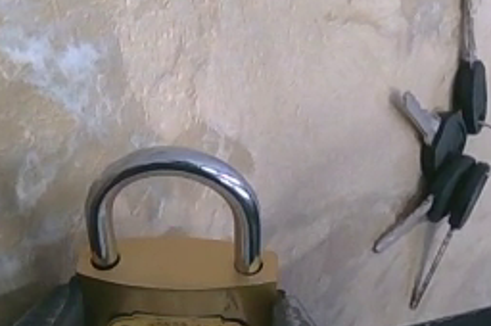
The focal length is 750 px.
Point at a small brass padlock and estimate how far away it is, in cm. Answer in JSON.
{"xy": [177, 303], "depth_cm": 13.6}
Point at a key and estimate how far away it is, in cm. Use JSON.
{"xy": [476, 177], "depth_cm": 28.6}
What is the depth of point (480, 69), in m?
0.297
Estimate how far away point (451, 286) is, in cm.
33.3
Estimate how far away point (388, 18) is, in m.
0.240
